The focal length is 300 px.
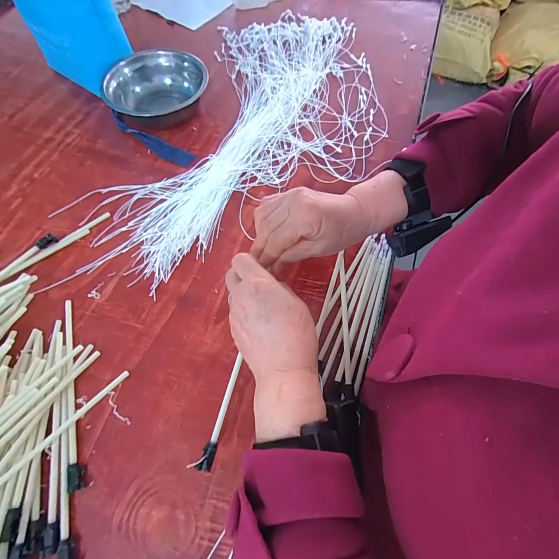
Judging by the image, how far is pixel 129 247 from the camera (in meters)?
0.392

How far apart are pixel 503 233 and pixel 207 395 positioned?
11.58 inches

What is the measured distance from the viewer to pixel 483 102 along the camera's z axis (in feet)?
1.011

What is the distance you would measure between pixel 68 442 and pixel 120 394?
5.8cm

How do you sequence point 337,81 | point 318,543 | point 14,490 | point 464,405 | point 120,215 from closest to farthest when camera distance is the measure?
point 464,405, point 318,543, point 14,490, point 120,215, point 337,81

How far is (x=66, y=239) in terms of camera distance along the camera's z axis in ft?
1.308

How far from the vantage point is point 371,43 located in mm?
596

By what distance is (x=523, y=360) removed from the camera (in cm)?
13.3

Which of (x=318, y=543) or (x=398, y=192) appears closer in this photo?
(x=318, y=543)

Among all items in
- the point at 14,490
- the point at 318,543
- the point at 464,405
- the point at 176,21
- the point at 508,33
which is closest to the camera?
the point at 464,405

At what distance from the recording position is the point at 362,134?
0.473 meters

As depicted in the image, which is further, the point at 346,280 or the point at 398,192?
the point at 346,280

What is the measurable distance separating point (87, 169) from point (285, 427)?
47.3 centimetres

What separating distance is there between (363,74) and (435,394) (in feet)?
1.929

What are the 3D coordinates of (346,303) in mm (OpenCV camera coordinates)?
(80, 29, 360)

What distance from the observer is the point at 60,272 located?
15.08 inches

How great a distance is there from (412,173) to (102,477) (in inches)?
16.80

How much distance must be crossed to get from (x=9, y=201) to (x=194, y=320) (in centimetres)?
33.9

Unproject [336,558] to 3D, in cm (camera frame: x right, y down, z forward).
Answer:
(3.2, 15.7, 17.0)

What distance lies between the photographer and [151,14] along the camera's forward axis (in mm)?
644

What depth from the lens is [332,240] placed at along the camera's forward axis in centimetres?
31.4

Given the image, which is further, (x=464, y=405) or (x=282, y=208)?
(x=282, y=208)

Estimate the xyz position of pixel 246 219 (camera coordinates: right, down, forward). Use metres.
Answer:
(-0.046, -0.083, 0.419)
